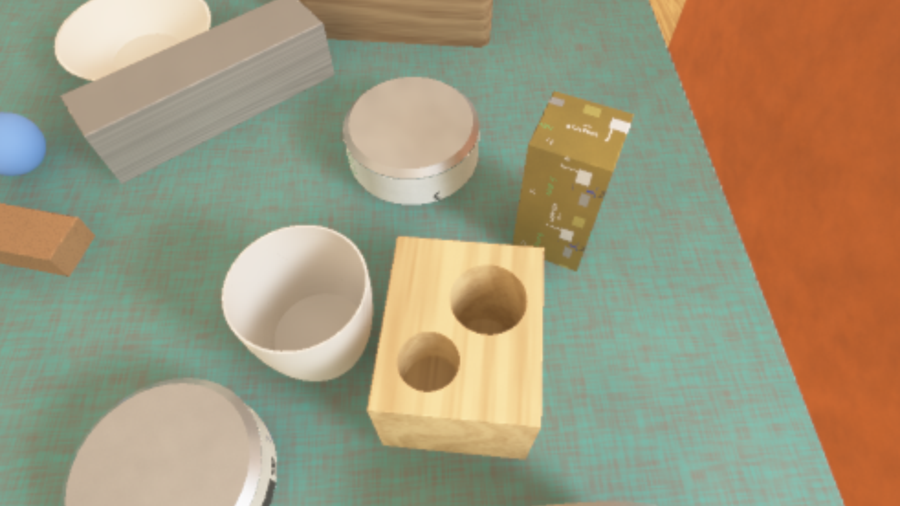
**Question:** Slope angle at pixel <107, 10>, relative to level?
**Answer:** Approximately 41 deg.

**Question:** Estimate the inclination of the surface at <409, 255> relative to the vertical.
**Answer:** Approximately 90 deg.

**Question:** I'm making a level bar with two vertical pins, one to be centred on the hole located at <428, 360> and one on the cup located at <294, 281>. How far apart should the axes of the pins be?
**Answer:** Approximately 7.0 centimeters.

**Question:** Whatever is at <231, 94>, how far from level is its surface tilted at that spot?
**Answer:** Approximately 90 deg.

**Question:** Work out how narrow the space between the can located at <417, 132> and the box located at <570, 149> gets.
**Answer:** Approximately 4.2 centimeters.

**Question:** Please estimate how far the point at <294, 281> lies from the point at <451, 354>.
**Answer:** Approximately 10.2 centimeters.

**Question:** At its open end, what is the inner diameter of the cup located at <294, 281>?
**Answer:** Approximately 6.4 centimeters.

